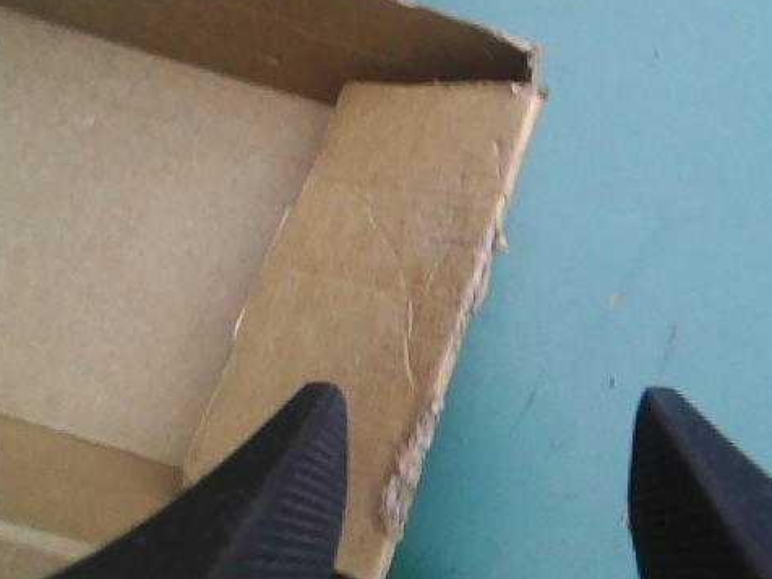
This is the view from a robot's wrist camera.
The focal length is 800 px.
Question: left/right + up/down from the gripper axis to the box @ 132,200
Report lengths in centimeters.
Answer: left by 14.7 centimeters, then down by 3.3 centimeters

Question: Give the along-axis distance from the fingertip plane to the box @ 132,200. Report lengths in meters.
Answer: roughly 0.214 meters

